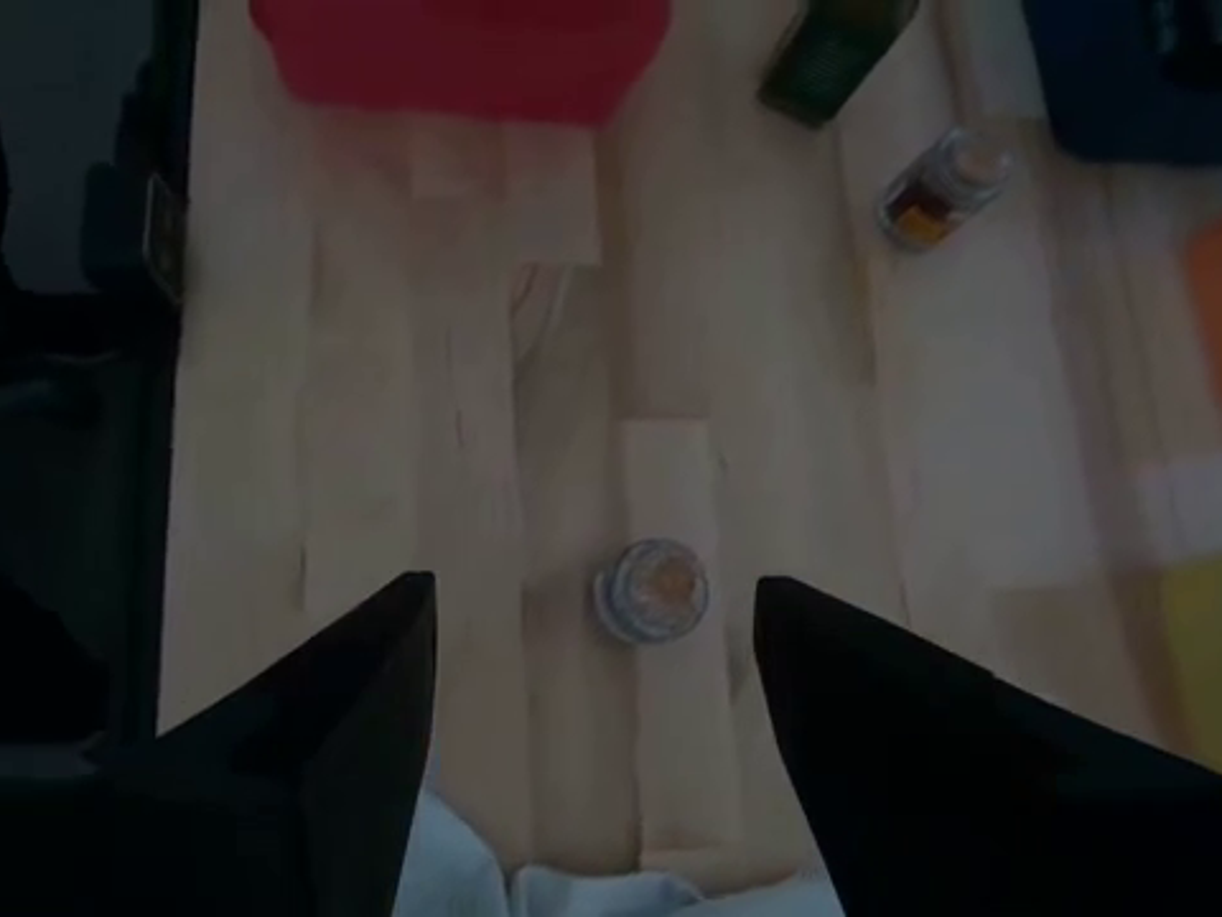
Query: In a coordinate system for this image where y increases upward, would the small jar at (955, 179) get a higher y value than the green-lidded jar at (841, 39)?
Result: No
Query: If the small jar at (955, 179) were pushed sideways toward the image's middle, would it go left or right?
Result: Left
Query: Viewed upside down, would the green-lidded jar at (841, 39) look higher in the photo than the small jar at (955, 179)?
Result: No
